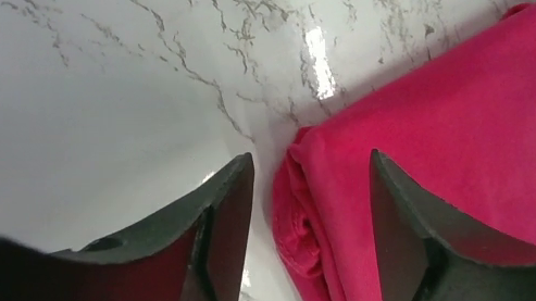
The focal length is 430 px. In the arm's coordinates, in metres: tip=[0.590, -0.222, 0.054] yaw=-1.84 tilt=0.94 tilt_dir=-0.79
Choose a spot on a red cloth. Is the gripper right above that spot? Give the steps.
Red cloth: at (480, 124)
Going straight down, the gripper lands at: (263, 148)
Gap right in the image ≈ 0.117 m
Gap up in the image ≈ 0.003 m
Image right, in the arm's axes = (cos(yaw), sin(yaw)) = (cos(-1.84), sin(-1.84)) = (-0.266, -0.964)
Image up, in the arm's axes = (-sin(yaw), cos(yaw)) = (0.964, -0.266)
Move = gap right * image right + gap up * image up = 0.117 * (-0.266, -0.964) + 0.003 * (0.964, -0.266) = (-0.028, -0.114) m
Target = tip + move = (0.590, -0.222) + (-0.028, -0.114) = (0.562, -0.336) m
Length of the move = sqrt((-0.028)^2 + (-0.114)^2) = 0.117 m
Lined up (within 0.02 m)? 0.117 >= 0.02, so no
